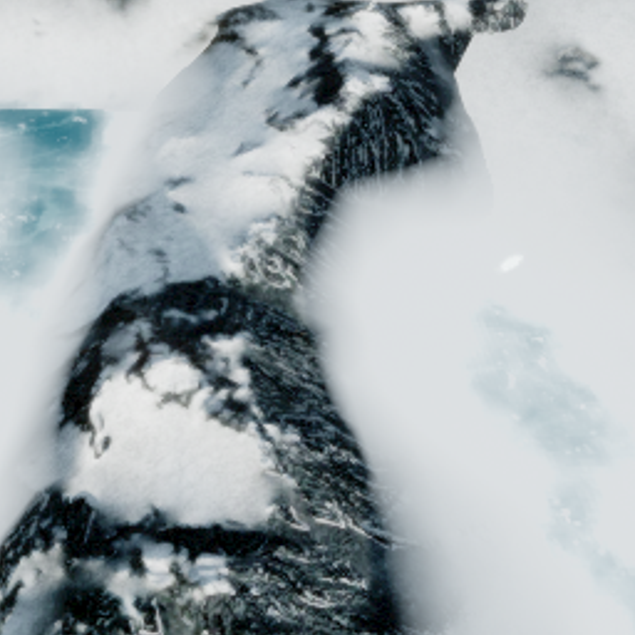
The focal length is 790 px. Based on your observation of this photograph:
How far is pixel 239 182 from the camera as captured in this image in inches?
120

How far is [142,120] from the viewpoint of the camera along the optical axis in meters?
3.48

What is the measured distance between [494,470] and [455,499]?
245mm

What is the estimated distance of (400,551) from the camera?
2.40 metres

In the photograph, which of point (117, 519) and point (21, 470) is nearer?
point (117, 519)

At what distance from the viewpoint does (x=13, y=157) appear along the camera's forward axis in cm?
339

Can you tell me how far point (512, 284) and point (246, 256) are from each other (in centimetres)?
113

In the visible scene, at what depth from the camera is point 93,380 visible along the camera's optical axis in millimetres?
2346

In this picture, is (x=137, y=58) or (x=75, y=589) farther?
(x=137, y=58)

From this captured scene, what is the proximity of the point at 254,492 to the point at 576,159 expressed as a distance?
2.31 meters

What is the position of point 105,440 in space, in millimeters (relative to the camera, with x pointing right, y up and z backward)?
(-601, -331, -2238)

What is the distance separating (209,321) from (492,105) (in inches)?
79.9

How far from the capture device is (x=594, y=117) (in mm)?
3798

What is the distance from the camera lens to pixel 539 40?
400 cm

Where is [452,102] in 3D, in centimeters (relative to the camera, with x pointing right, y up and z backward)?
(61, 101, -371)

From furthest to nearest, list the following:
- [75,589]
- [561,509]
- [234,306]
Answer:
[561,509] → [234,306] → [75,589]

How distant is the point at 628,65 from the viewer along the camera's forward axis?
3.96 m

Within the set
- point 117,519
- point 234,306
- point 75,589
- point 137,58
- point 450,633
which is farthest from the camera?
point 137,58

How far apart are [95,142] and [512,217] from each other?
1.85 m

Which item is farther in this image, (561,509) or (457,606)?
(561,509)

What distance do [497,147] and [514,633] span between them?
79.1 inches

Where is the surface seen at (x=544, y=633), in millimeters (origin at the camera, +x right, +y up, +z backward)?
(582, -826, -2524)

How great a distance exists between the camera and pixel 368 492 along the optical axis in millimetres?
2455
